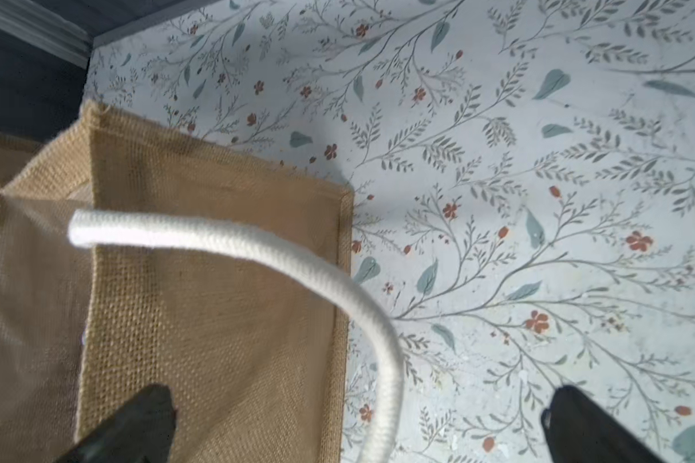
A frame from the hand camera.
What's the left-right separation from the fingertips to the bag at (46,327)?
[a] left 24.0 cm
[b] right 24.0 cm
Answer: [a]
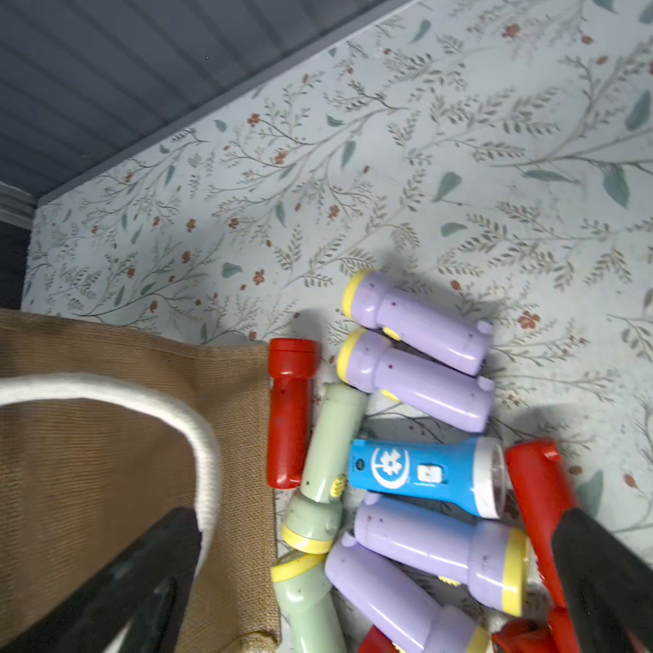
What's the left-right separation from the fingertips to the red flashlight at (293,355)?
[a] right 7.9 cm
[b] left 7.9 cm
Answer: [b]
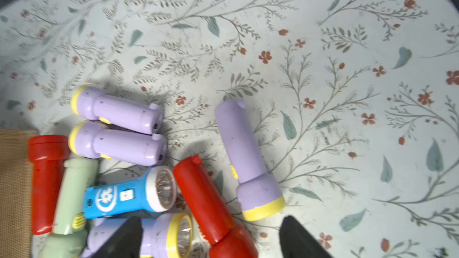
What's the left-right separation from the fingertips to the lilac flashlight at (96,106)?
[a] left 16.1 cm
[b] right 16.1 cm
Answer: [a]
